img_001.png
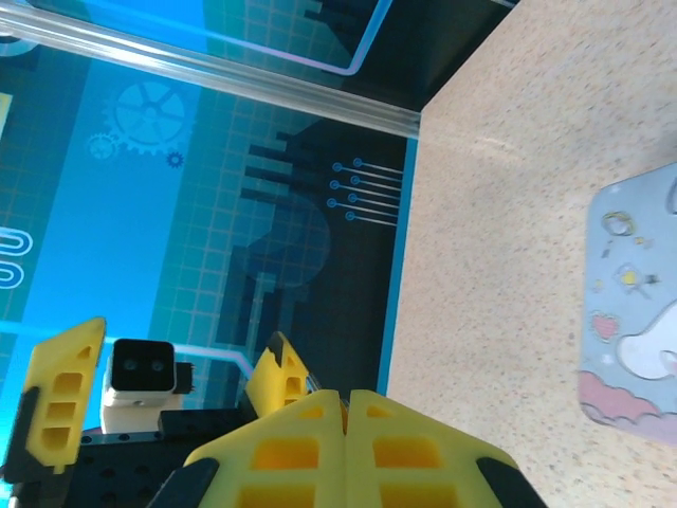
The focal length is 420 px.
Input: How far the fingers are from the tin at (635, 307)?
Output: 18.0 centimeters
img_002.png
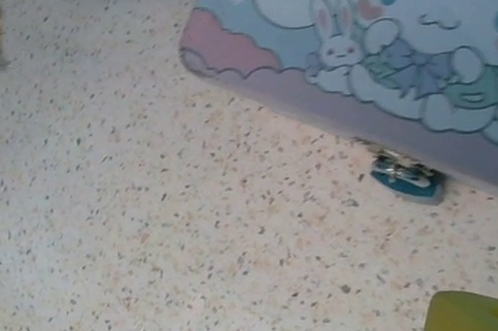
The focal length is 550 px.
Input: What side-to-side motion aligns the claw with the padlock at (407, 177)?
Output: Right by 7.2 centimeters
